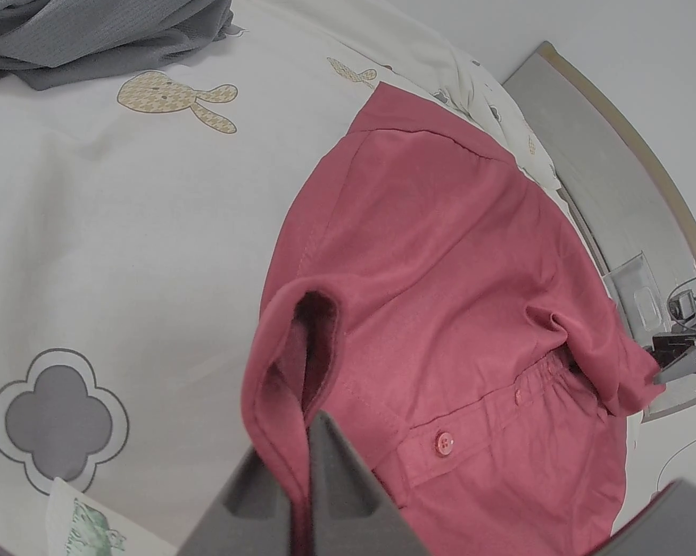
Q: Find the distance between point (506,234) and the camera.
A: That's 21.4 cm.
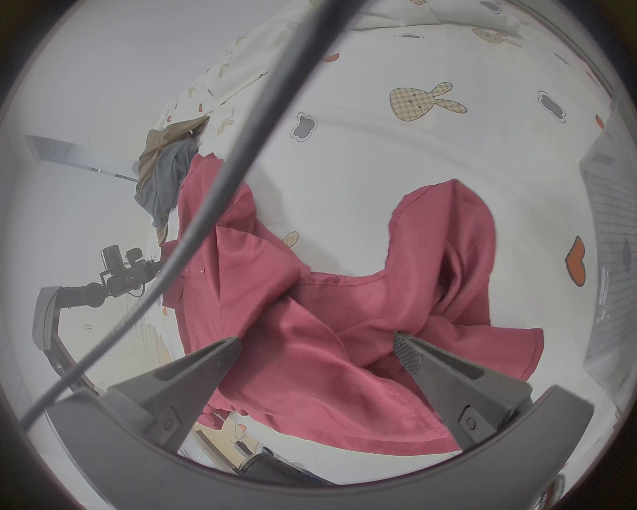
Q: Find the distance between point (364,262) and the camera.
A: That's 15.3 cm.
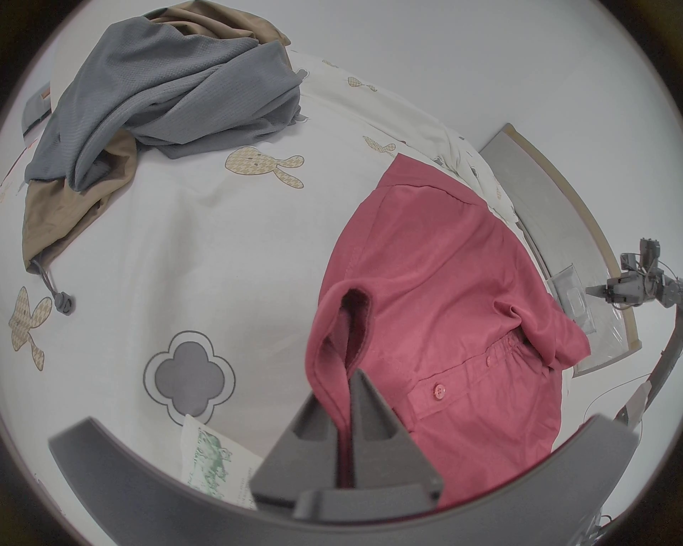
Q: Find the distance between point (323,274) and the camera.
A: That's 13.1 cm.
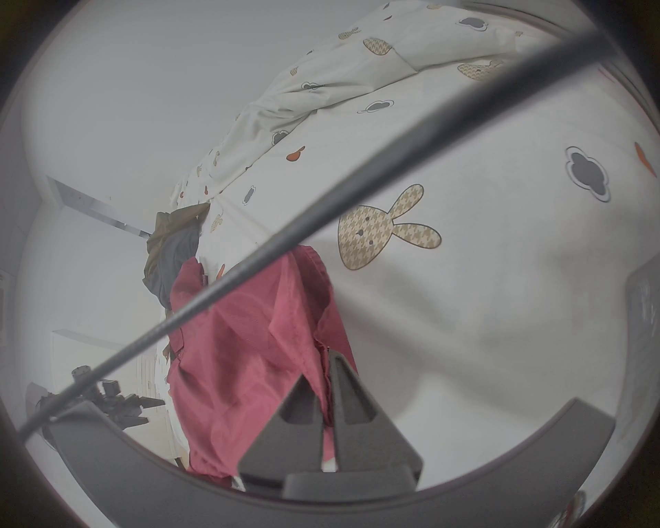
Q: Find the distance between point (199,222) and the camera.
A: That's 59.0 cm.
